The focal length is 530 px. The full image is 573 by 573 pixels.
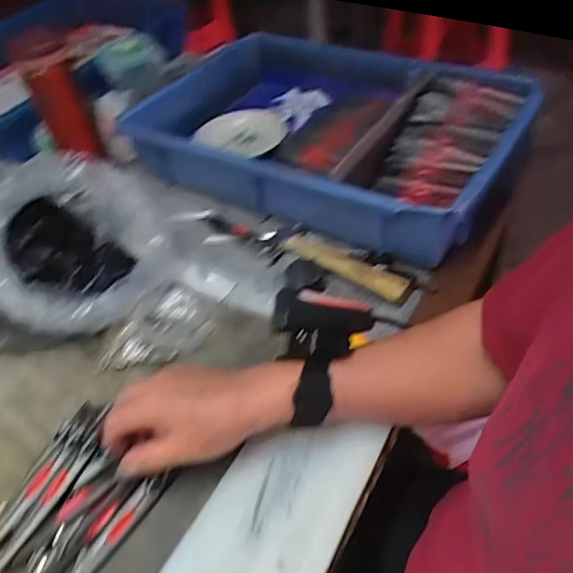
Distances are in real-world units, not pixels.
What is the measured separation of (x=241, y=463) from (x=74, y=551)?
0.13 m

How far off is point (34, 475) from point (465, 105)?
58.1 centimetres

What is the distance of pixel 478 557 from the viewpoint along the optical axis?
26.9cm

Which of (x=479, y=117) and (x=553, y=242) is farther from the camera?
(x=479, y=117)

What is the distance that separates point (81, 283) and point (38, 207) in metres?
0.08

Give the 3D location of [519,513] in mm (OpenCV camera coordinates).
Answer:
(106, 103, 241)

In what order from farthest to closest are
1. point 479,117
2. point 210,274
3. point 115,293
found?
point 479,117, point 210,274, point 115,293

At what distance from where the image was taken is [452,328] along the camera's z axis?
39.1 cm

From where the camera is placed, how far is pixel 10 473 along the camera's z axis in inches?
16.78

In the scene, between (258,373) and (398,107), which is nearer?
(258,373)

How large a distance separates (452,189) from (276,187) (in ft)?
0.65

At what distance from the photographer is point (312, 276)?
1.669 ft

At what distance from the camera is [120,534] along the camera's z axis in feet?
1.24

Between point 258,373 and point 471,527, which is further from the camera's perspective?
point 258,373

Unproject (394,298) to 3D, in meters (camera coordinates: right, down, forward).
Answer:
(0.099, 0.011, 0.488)

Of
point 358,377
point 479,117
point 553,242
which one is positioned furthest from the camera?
point 479,117

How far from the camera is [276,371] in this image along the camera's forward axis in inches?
15.10

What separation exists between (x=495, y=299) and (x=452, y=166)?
29.4 cm

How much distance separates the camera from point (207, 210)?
2.077 feet

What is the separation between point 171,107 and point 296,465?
0.55 m

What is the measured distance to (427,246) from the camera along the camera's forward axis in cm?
51.2

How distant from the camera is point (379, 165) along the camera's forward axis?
1.955ft

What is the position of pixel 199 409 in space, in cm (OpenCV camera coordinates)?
(-6.0, 8.4, 36.4)
